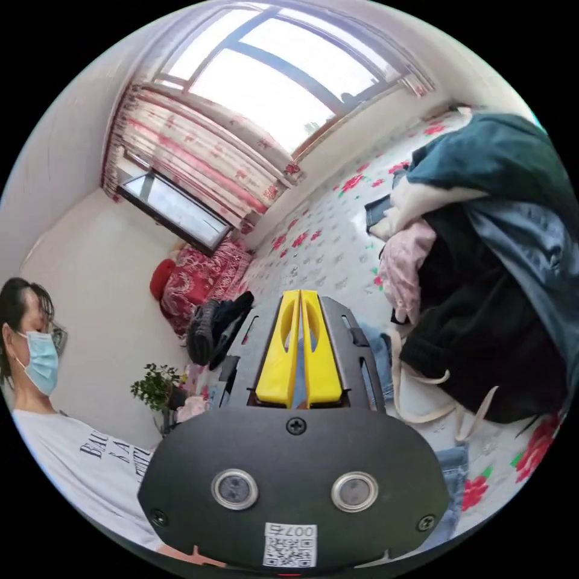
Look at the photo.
Query: What's nearer the camera in this picture, the spot at pixel x=297, y=248 or the spot at pixel x=347, y=230?
Result: Going with the spot at pixel x=347, y=230.
Query: If you stretched a string from the spot at pixel x=324, y=164 straight to the spot at pixel x=216, y=261, how long would it be?
Result: It's about 58.6 in.
Query: Compute the depth of the spot at pixel x=216, y=261 in camera coordinates.
Result: The camera is 69.1 in from the spot at pixel x=216, y=261.
Query: Depth of the spot at pixel x=168, y=404 from the viewer?
Result: It's roughly 37.8 in from the lens.
Query: What's the camera depth reading for the spot at pixel x=324, y=151?
Result: Roughly 45.9 in from the viewpoint.
